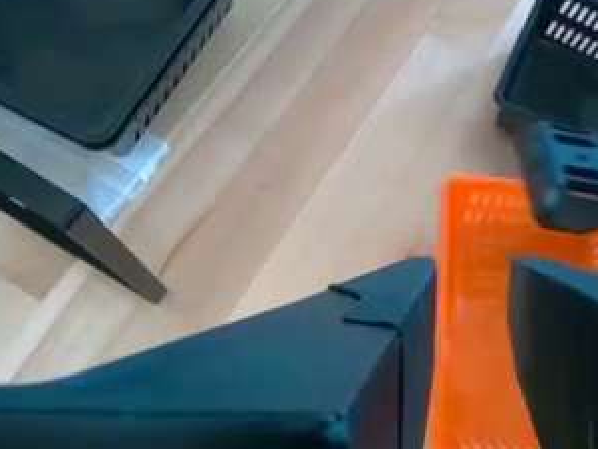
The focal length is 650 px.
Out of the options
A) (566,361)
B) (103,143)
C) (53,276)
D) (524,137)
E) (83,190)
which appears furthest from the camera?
(53,276)

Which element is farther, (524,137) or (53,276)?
(53,276)

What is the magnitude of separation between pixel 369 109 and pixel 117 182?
22.5 centimetres

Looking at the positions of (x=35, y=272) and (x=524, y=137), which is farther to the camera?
(x=35, y=272)

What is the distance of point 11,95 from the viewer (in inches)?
9.26

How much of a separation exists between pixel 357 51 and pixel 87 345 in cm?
26.2

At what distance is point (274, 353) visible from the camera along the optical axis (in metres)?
0.061

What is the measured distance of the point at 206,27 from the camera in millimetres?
263

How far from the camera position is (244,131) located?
0.452 meters

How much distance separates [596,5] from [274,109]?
24.1 centimetres

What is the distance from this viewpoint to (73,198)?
25.0cm

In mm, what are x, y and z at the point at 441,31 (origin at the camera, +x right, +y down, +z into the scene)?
(109, -147, 478)

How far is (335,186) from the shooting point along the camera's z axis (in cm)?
44.3

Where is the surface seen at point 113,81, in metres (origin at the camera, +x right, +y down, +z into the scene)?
(-0.077, -0.061, 0.290)

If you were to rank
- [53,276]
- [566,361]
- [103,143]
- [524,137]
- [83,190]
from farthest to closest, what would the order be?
[53,276]
[524,137]
[83,190]
[103,143]
[566,361]

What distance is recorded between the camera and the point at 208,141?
0.449m

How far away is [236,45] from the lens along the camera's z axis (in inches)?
11.95

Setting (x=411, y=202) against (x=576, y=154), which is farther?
(x=411, y=202)

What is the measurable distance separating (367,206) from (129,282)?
154 millimetres

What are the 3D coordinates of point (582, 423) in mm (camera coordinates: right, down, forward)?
(32, 22, 70)

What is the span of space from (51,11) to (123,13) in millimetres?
30

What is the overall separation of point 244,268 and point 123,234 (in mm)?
77

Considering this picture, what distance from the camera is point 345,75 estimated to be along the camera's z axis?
1.527 feet
